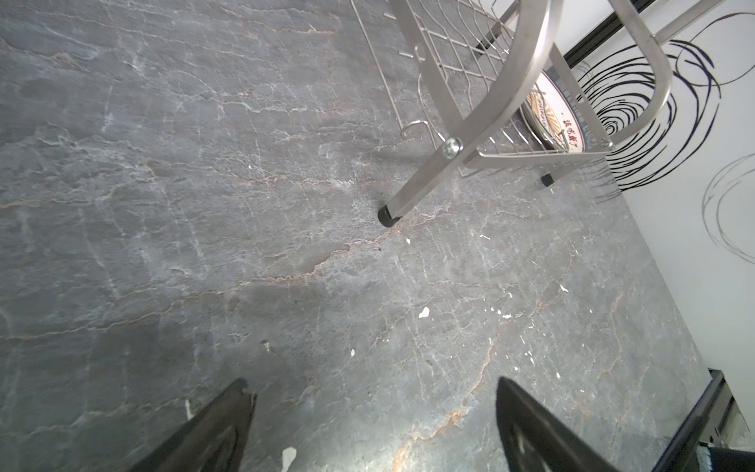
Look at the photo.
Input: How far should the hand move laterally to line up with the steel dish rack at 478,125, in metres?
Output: 0.052 right
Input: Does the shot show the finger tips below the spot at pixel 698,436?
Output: no
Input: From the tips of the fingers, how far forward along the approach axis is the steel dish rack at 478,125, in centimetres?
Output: 7.8
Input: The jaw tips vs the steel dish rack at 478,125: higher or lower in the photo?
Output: lower
